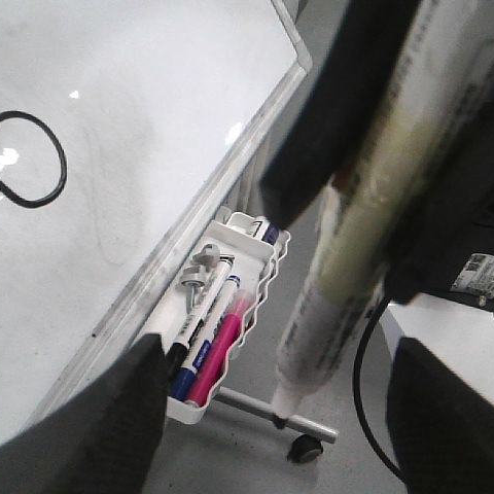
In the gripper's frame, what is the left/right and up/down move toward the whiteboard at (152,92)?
left 8.2 cm; up 3.7 cm
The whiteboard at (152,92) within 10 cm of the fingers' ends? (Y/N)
N
